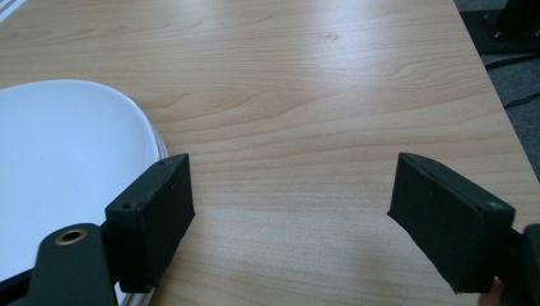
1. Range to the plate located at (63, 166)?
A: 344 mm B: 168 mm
B
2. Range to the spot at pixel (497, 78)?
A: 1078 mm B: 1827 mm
A
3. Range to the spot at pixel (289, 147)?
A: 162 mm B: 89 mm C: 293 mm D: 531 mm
A
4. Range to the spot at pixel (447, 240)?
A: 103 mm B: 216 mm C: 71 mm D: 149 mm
C
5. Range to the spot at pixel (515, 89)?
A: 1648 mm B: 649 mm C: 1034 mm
C
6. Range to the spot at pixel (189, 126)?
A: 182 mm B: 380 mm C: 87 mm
A
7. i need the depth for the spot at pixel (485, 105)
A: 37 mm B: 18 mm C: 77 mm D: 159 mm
D
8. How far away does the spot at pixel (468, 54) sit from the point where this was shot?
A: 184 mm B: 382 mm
A
